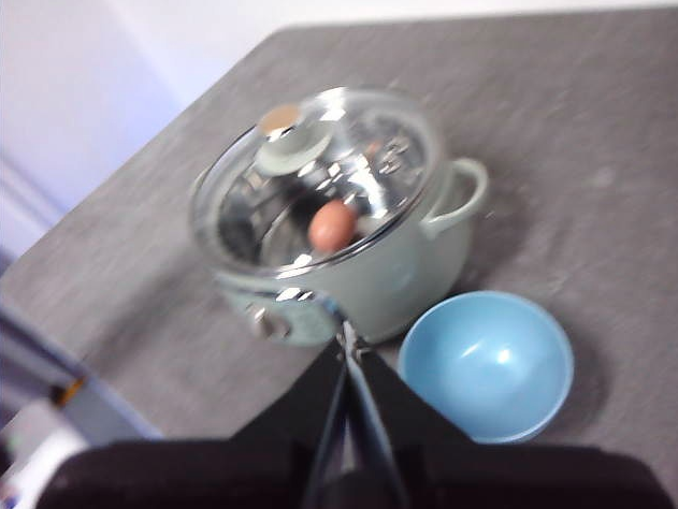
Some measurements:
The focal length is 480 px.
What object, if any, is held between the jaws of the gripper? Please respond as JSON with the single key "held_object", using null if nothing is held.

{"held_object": null}

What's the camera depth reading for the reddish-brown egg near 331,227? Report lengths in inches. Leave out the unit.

17.9

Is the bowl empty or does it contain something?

It is empty.

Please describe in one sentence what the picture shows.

A pale green pot with a glass lid and a reddish-brown egg stands beside a light blue bowl on a grey surface, with a dark gripper in the foreground.

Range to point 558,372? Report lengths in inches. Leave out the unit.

13.2

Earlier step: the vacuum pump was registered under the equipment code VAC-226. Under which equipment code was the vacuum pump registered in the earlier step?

The vacuum pump was registered under the equipment code VAC-226.

